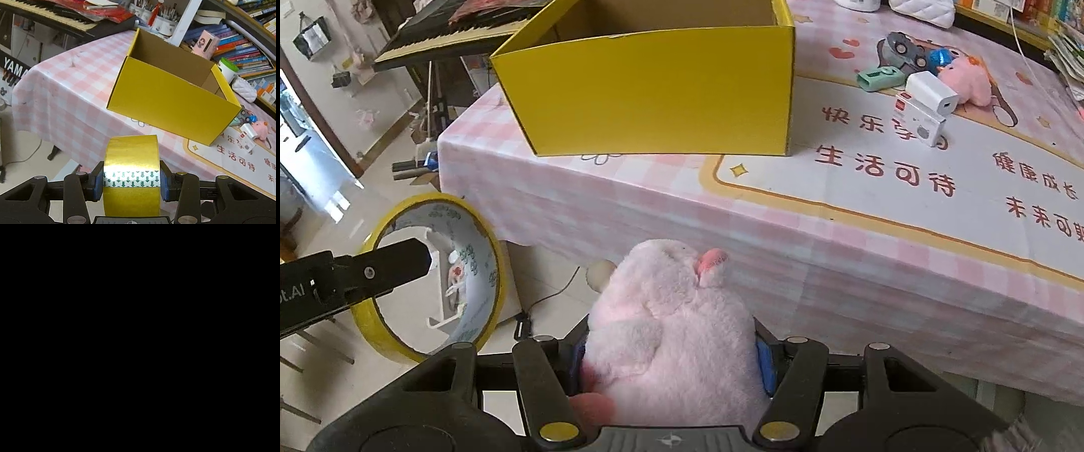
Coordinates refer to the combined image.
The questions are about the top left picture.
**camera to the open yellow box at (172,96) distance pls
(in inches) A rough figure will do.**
Somewhere near 13 in.

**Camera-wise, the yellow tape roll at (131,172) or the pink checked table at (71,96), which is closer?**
I'd say the yellow tape roll.

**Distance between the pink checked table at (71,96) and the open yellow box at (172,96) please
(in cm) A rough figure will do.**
About 20 cm apart.

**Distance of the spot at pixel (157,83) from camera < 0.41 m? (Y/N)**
Y.

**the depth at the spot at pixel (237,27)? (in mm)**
Depth: 722 mm.

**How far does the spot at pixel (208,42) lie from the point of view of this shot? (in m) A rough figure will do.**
Somewhere near 0.69 m.

